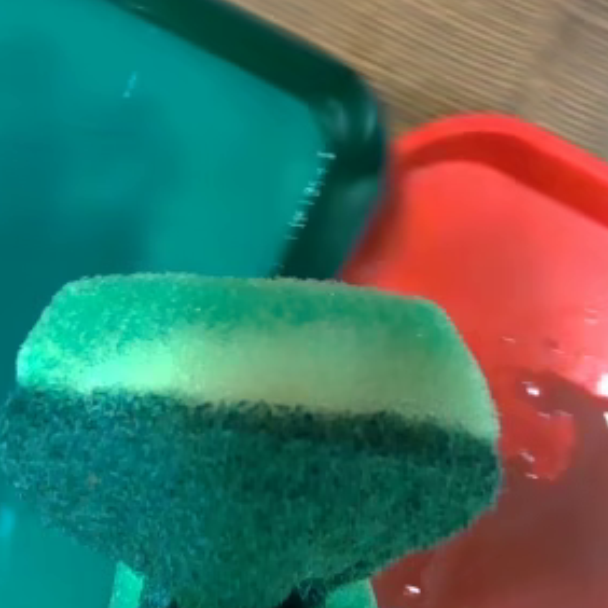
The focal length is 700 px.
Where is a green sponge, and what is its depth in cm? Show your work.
Location: (251, 419)
Endpoints: (34, 506), (465, 523)
Span in pixels = √((465 − 34)² + (523 − 506)²) = 431 px
Actual span ≈ 4.8 cm
Distance = focal length × actual span ÷ span in pixels = 700 × 4.8 ÷ 431 = 7.8 cm
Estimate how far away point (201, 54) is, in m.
0.208
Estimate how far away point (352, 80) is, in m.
0.178
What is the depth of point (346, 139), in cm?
21.1
